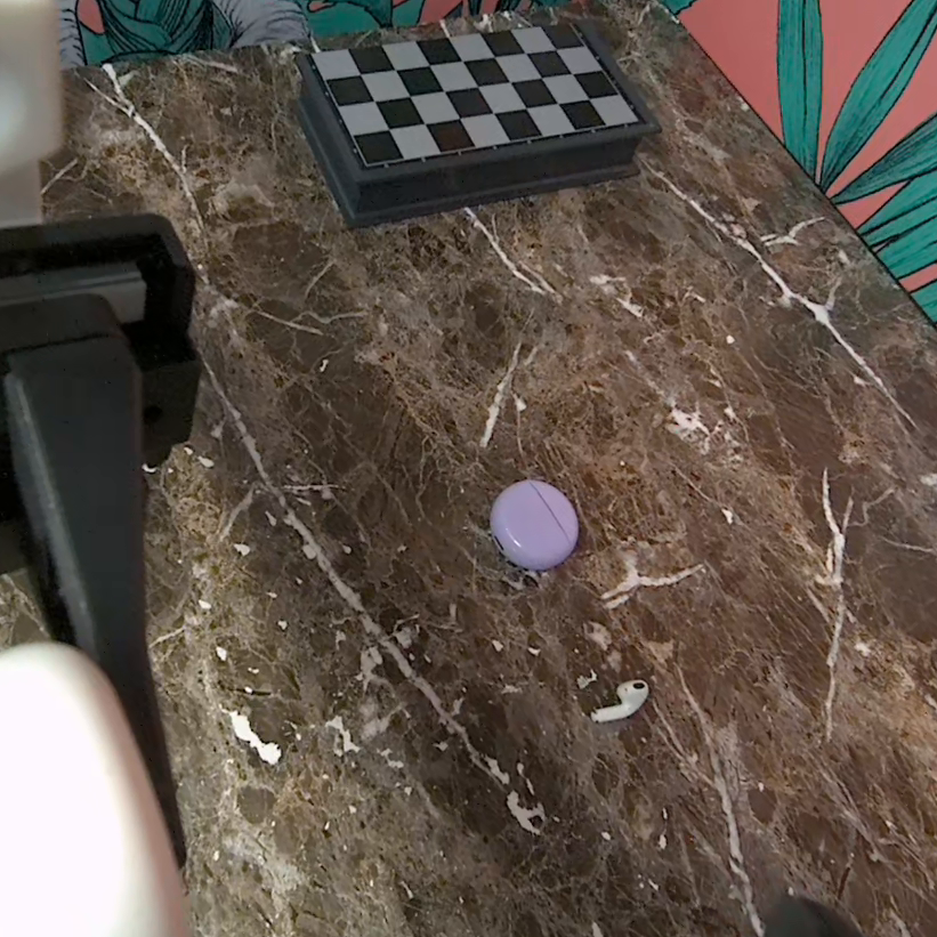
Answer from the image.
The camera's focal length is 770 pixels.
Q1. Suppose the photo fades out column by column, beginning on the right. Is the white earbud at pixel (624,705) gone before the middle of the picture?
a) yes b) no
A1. a) yes

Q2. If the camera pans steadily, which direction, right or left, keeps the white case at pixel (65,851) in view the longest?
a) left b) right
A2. a) left

